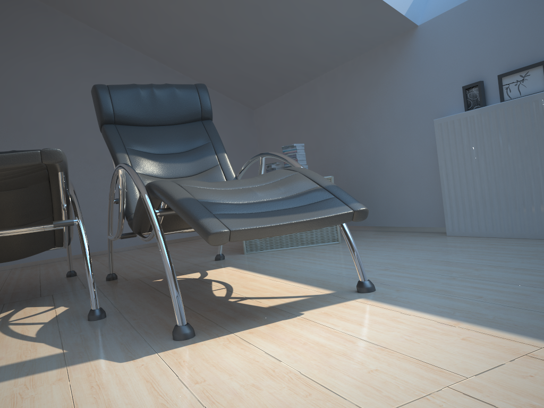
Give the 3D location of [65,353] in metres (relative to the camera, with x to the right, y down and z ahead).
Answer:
(-0.68, 0.49, 1.55)

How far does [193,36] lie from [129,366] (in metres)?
3.89

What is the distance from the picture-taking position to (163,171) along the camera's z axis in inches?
109

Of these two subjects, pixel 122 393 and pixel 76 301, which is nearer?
pixel 122 393

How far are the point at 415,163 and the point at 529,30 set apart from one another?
1.20 meters

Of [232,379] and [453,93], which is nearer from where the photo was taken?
[232,379]

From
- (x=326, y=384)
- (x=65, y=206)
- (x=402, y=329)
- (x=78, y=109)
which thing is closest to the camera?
(x=326, y=384)

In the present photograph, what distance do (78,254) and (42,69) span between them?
1968 mm

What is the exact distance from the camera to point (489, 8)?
287cm

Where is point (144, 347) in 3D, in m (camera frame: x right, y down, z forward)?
(-0.41, 0.46, 1.51)

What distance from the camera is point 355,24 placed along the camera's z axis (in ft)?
11.8

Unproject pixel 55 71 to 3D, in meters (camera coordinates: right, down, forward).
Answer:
(-2.28, -1.39, 4.96)

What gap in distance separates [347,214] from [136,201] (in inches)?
51.4

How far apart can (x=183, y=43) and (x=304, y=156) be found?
2.00 metres

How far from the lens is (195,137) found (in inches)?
118

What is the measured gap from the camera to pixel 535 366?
3.35ft

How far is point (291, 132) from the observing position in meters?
5.18

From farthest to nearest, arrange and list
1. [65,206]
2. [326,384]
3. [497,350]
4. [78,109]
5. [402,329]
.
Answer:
1. [78,109]
2. [65,206]
3. [402,329]
4. [497,350]
5. [326,384]

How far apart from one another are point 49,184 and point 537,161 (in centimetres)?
253

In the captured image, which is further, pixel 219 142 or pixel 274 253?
pixel 274 253

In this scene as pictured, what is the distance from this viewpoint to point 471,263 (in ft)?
7.24

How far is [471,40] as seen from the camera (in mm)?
3007

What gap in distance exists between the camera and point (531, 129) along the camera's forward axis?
2.59m
